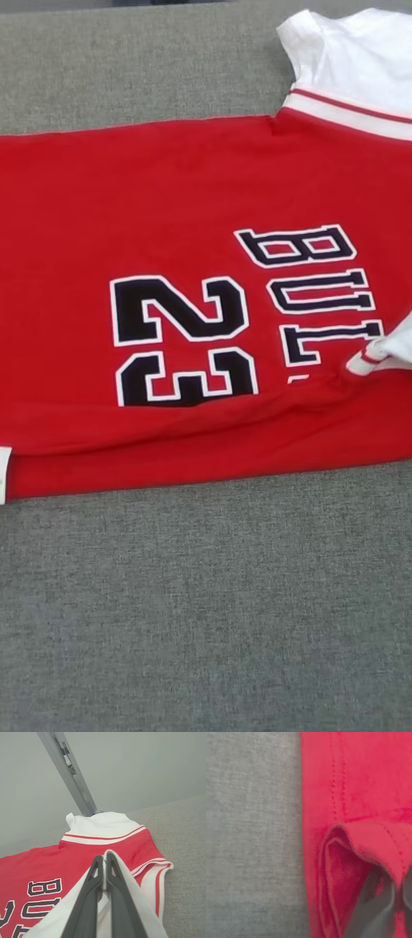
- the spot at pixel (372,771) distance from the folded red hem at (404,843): 48 mm.
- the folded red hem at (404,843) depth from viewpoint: 89 mm.
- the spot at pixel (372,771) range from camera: 126 mm.
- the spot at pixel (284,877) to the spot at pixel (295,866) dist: 5 mm.
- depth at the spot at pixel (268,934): 108 mm.
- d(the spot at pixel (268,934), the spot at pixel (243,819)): 41 mm.
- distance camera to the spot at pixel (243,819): 115 mm.
